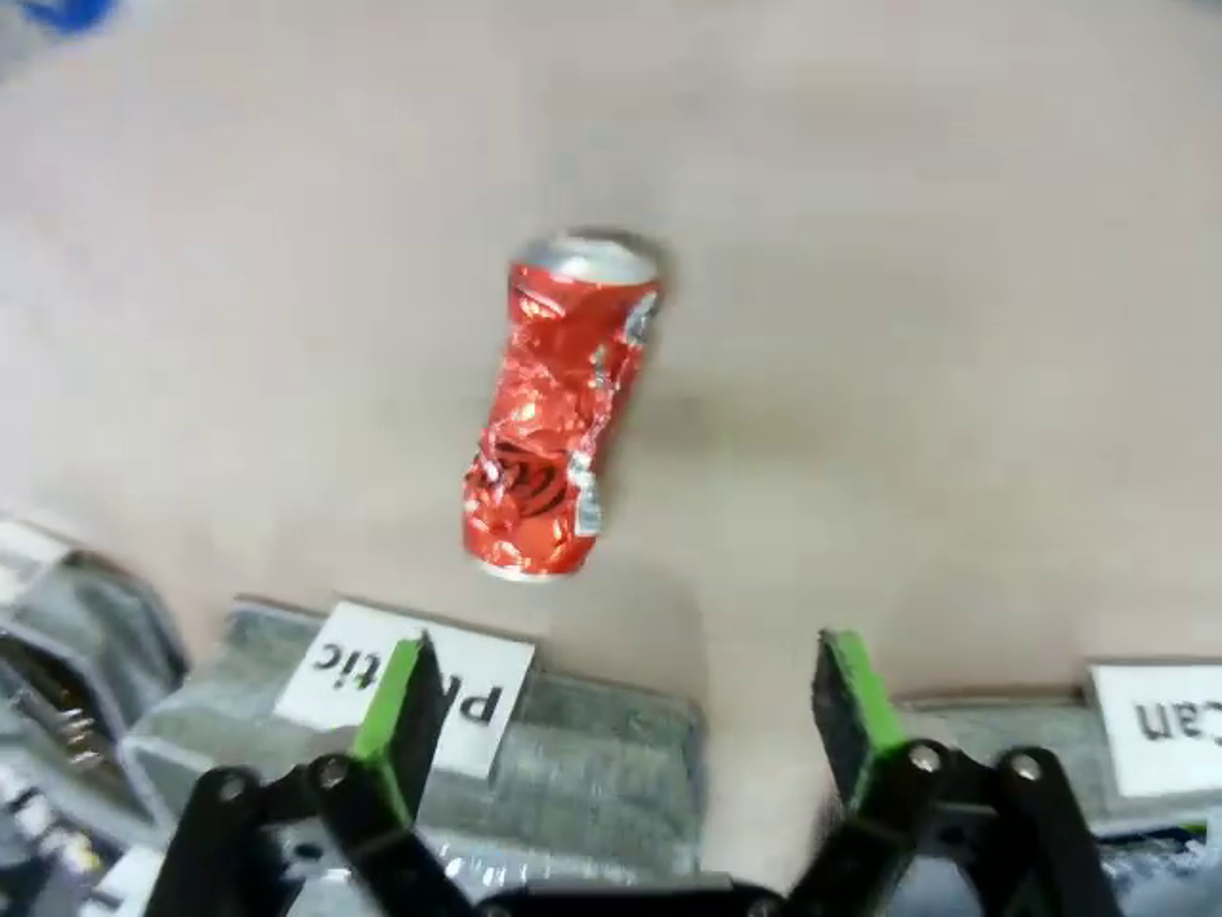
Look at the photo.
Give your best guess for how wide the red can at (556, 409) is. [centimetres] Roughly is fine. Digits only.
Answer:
5
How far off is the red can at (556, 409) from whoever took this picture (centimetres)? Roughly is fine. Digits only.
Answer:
25
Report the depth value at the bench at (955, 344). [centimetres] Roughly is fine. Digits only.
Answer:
24
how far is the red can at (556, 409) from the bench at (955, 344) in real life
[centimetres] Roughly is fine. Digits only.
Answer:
16
